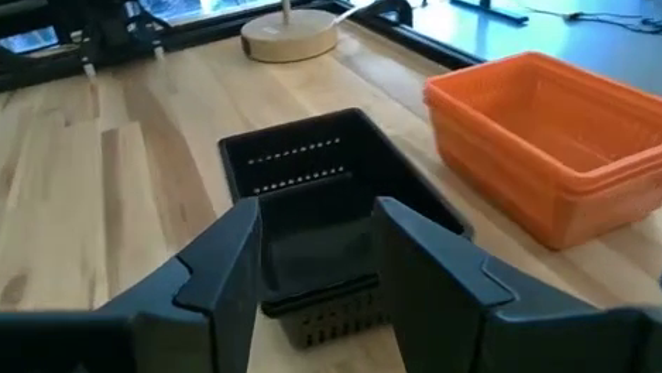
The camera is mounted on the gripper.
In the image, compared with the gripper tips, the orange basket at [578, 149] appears higher.
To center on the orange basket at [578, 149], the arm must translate right.
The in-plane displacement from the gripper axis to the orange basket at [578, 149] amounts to 22.9 cm right and 7.9 cm down.
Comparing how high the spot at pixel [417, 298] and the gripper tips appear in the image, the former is lower.
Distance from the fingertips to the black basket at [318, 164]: 25.9 cm.
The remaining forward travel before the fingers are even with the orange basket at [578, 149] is 24.3 cm.
